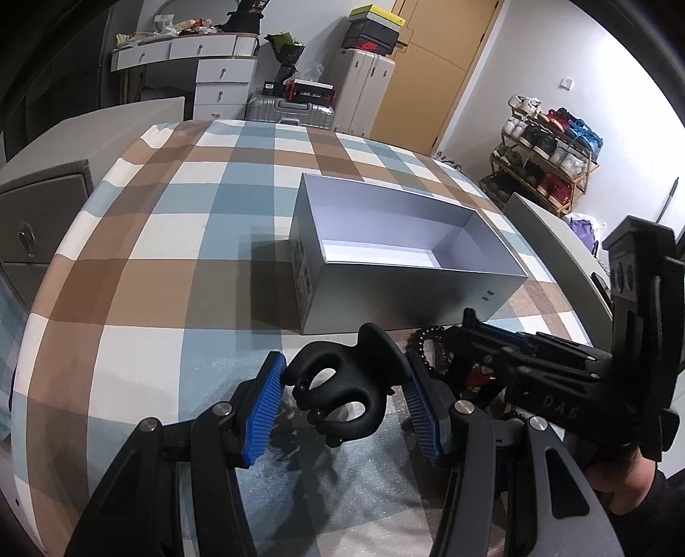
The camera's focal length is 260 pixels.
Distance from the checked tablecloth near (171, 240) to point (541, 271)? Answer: Around 518 millimeters.
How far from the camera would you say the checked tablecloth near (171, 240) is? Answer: Maybe 185 millimeters.
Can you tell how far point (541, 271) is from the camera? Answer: Estimated at 362 millimeters.
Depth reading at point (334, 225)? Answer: Estimated at 221 millimeters.
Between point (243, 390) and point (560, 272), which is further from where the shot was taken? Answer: Point (560, 272) is farther.
